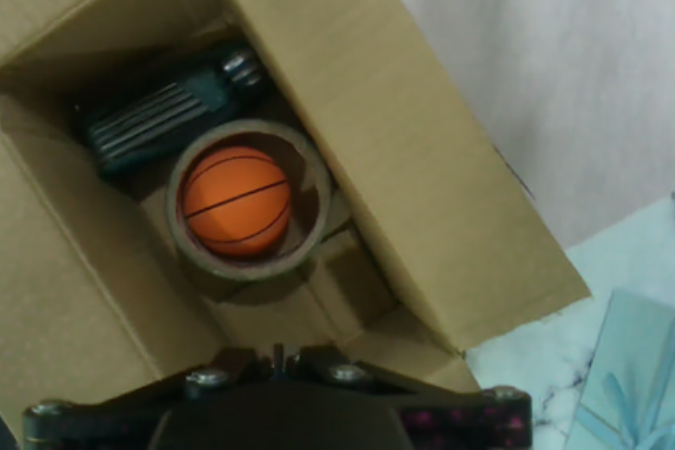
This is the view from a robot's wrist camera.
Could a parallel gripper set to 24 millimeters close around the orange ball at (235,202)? No
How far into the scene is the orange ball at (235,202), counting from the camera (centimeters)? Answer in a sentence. From the viewpoint of this photo, the orange ball at (235,202) is 36.9 centimeters away.
